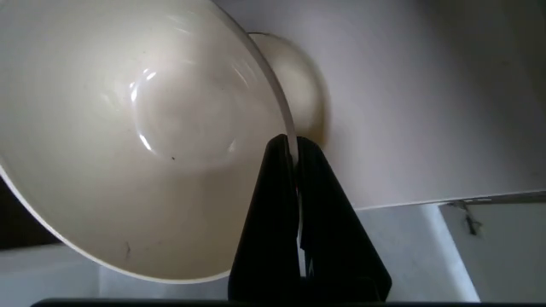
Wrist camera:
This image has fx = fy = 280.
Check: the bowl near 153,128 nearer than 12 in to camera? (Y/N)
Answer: Y.
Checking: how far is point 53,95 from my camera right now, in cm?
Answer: About 15 cm.
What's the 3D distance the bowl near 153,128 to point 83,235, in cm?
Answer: About 7 cm.
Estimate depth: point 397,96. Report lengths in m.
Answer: Somewhere near 0.22 m.
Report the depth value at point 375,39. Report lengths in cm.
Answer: Roughly 23 cm.
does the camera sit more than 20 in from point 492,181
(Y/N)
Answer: N.
